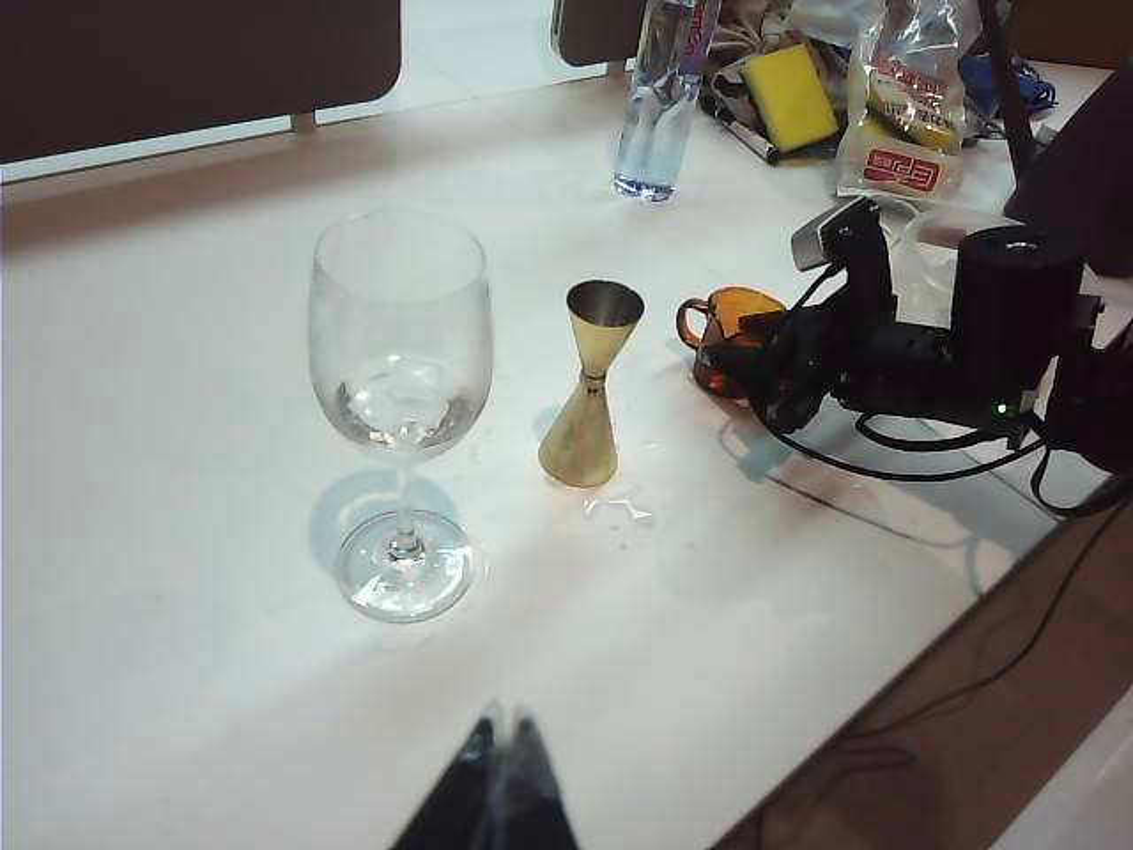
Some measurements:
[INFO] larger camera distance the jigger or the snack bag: snack bag
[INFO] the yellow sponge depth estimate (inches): 34.1
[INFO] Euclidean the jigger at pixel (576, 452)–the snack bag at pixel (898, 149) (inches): 20.3
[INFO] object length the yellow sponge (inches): 4.0
